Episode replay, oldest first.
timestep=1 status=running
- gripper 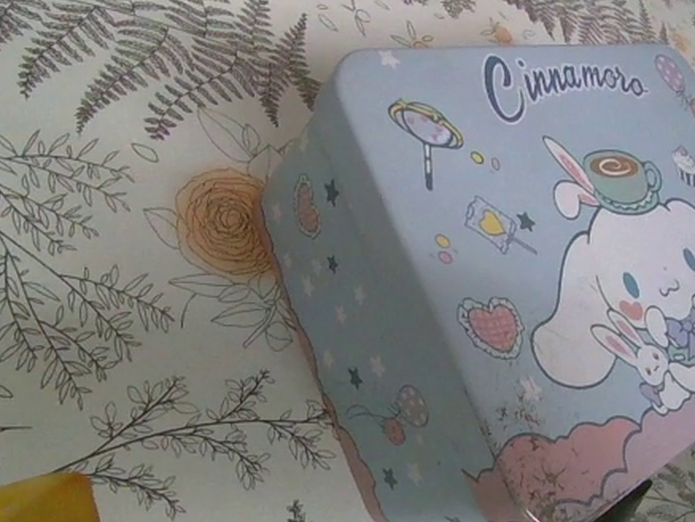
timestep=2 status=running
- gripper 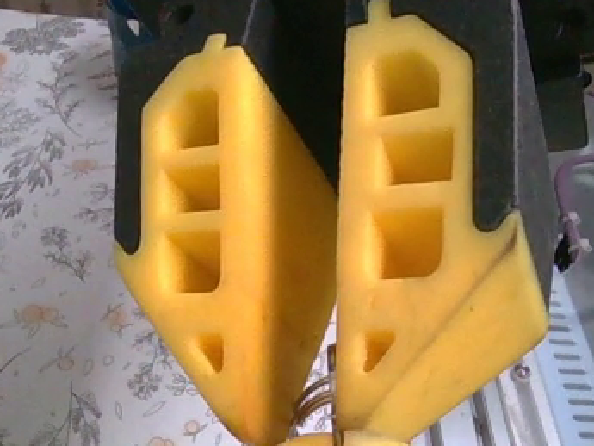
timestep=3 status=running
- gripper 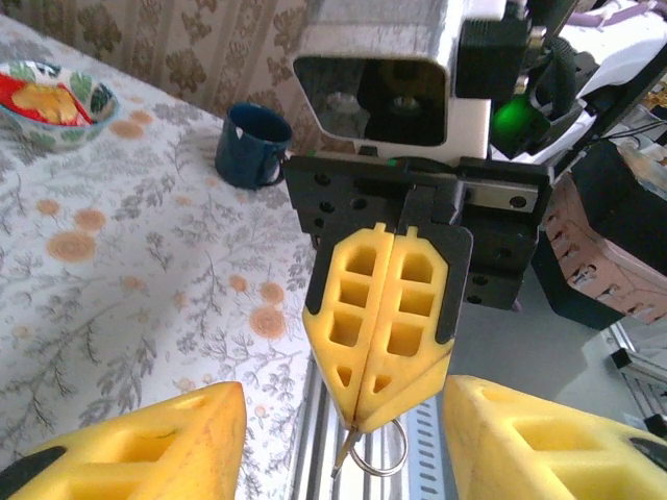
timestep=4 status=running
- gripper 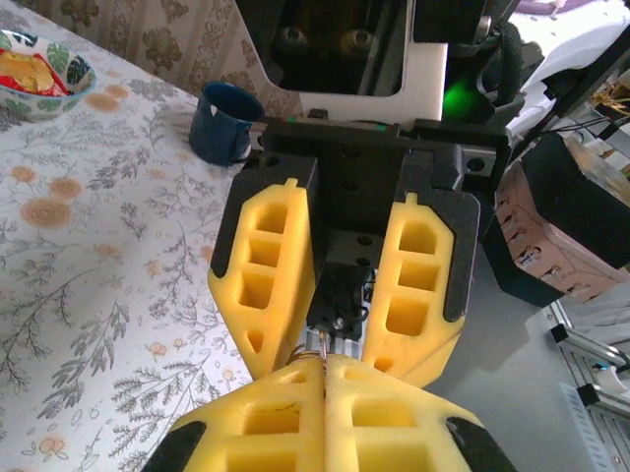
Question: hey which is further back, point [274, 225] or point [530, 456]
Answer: point [530, 456]

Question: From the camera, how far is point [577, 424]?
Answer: around 57.3 centimetres

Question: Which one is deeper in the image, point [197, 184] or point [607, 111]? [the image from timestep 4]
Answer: point [607, 111]

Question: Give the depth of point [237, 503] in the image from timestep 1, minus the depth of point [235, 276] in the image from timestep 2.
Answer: 7.3 centimetres

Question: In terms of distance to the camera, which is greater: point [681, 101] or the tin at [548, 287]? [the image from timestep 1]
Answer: point [681, 101]

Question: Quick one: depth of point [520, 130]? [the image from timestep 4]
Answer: around 42.9 centimetres

